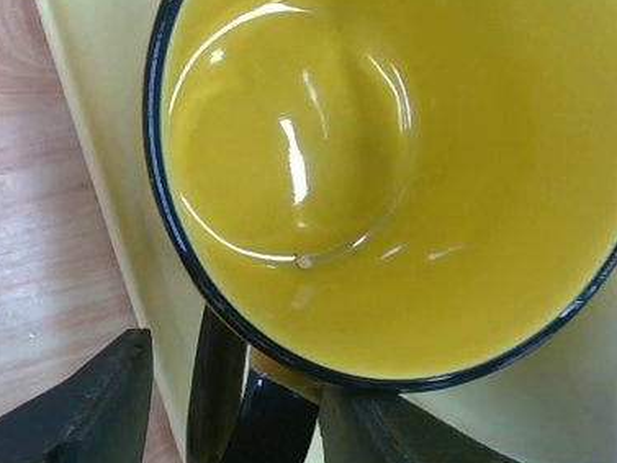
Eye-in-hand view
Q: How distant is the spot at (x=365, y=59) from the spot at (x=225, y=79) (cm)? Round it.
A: 3 centimetres
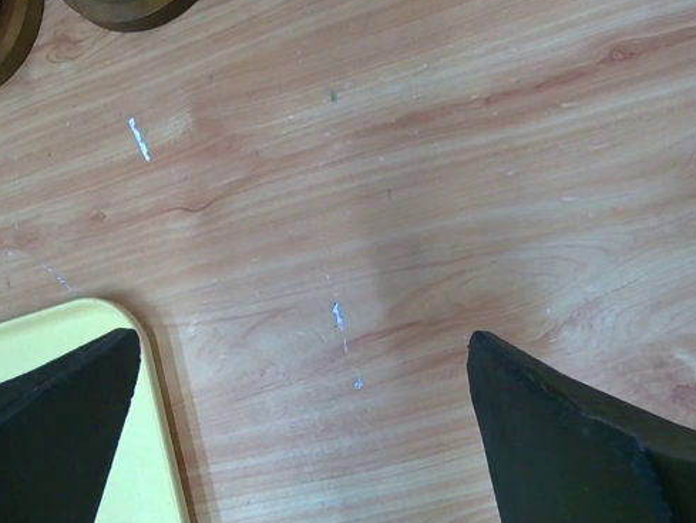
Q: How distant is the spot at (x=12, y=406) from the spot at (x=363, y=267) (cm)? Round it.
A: 18 centimetres
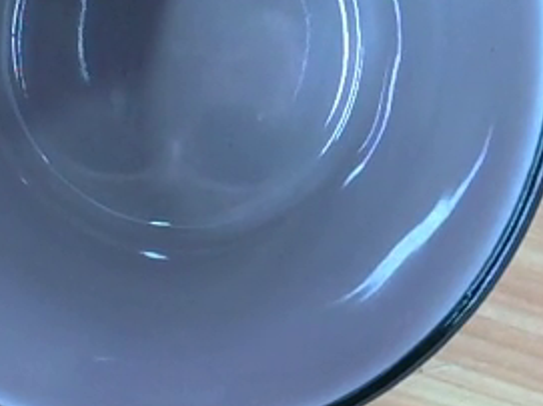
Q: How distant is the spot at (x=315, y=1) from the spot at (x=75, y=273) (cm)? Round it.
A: 5 centimetres
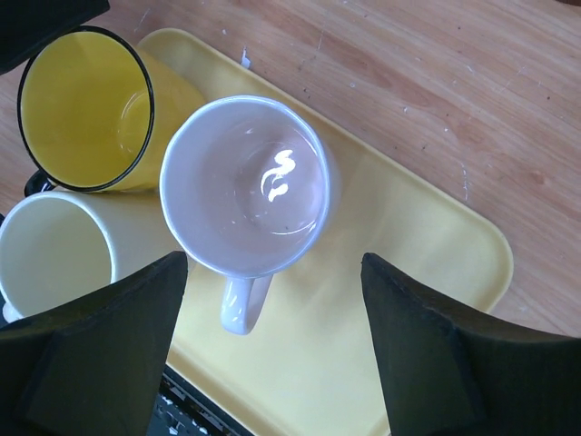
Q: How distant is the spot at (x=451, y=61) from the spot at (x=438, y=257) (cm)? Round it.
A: 13 centimetres
